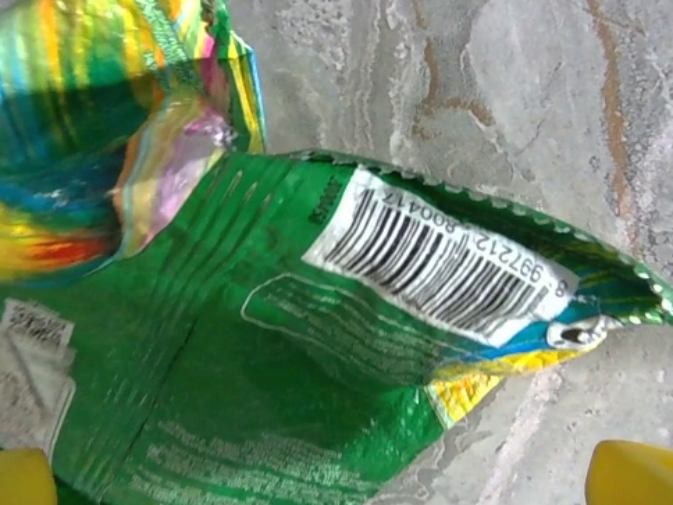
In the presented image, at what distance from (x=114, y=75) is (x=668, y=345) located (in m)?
0.129

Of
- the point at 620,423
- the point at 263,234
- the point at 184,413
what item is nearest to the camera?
the point at 263,234

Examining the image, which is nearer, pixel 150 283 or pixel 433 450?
pixel 150 283

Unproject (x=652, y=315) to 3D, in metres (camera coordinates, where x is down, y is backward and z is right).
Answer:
(0.009, -0.078, 0.045)

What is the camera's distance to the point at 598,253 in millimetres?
76

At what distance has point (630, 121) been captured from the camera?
0.370ft

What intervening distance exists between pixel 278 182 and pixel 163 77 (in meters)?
0.033

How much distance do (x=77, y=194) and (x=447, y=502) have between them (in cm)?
12.8

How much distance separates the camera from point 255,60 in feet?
0.398

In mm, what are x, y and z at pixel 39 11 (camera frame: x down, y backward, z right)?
(-35, -77, -43)

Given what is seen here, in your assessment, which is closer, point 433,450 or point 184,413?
point 184,413

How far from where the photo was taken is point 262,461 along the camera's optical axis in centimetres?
11.0

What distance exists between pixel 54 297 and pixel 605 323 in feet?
0.279

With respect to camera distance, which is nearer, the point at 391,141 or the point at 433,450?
the point at 391,141

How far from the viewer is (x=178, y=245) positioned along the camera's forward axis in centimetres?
7.5

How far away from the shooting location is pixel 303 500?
0.390 feet

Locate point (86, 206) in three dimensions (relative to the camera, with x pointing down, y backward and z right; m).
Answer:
(-0.006, -0.075, -0.035)

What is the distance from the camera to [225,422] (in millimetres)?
104

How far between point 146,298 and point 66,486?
82 millimetres

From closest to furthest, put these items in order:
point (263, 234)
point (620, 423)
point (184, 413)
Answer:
1. point (263, 234)
2. point (184, 413)
3. point (620, 423)

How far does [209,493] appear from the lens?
11.6 cm

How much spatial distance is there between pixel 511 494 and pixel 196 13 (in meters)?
0.139

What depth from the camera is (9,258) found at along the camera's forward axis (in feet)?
0.262
